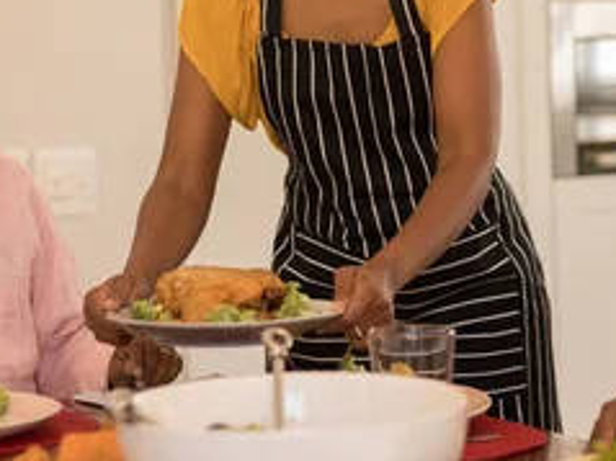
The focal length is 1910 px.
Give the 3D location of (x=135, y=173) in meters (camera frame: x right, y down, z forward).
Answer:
(-0.34, -0.11, 3.71)

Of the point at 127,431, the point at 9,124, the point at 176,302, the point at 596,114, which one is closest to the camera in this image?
the point at 127,431

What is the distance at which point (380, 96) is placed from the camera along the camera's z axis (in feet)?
8.81

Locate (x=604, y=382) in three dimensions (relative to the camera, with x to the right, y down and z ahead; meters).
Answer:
(0.67, 0.34, 4.34)

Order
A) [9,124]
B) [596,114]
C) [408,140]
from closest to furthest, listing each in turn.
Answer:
1. [408,140]
2. [9,124]
3. [596,114]

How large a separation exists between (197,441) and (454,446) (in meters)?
0.21

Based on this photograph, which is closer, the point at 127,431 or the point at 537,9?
the point at 127,431

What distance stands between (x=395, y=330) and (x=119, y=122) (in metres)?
1.88

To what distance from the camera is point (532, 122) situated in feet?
13.7

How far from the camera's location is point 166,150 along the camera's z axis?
2.77m

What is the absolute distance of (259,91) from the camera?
2769 millimetres

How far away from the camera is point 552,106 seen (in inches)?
166

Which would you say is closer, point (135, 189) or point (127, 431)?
point (127, 431)

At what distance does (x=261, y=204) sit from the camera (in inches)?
152

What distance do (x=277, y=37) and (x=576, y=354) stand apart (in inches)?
70.7

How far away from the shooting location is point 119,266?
3718mm

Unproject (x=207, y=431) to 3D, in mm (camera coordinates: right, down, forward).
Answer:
(-73, 146, 1398)

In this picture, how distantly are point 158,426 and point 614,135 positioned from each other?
9.79 ft

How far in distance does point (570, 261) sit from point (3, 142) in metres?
1.36

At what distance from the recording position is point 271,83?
2724 millimetres

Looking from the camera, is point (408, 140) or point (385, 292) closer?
point (385, 292)

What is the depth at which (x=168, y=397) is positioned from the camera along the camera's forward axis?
1.58 meters

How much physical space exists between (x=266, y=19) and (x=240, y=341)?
0.78 m
